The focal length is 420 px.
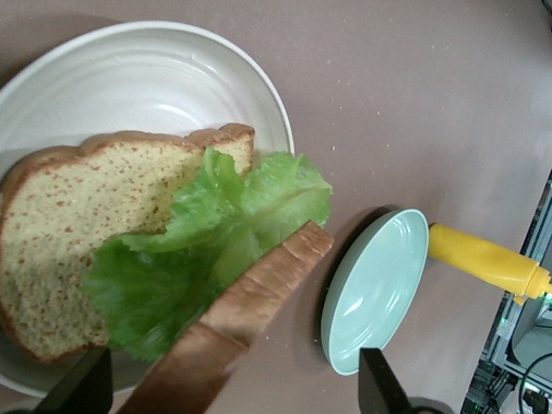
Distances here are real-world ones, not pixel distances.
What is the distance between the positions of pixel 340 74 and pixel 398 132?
5.35 inches

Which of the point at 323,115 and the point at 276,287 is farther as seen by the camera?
the point at 323,115

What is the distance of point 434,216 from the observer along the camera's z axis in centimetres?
61.5

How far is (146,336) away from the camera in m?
0.22

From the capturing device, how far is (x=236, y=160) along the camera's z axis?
0.25 metres

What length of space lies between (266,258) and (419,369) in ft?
2.57

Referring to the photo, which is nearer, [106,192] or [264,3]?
[106,192]

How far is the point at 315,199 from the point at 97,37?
15.2cm

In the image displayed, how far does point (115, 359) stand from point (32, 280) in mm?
79

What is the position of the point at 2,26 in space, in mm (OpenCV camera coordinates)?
(-110, -73, 164)

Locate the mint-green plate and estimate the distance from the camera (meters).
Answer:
(375, 292), 0.523 meters

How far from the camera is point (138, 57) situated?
19.8cm

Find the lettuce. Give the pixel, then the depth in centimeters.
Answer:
(196,253), 22.0 centimeters

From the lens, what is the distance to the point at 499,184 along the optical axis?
83.9cm

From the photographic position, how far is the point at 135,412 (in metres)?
0.13

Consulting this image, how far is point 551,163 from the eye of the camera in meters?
1.23

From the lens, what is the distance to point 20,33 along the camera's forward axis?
0.17 m

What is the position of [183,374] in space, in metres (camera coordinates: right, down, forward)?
(-0.030, 0.055, 0.138)

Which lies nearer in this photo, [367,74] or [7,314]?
[7,314]

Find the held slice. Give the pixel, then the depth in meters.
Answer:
[217, 345], 0.147 meters
